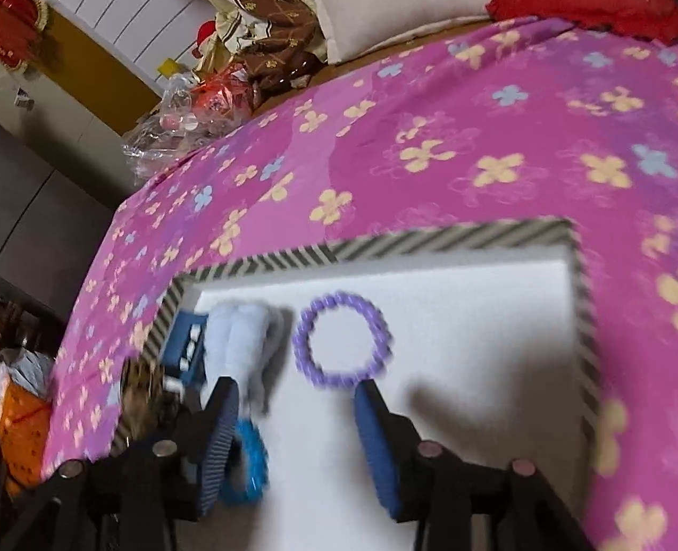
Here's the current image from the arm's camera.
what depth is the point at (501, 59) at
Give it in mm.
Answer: 278 millimeters
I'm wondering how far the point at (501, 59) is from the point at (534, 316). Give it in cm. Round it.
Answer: 31 centimeters
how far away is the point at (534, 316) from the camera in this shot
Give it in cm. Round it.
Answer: 15 centimeters
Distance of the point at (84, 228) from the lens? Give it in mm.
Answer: 1084 millimeters
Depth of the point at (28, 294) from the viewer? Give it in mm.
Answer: 821 millimeters
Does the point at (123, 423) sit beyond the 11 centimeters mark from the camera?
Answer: yes
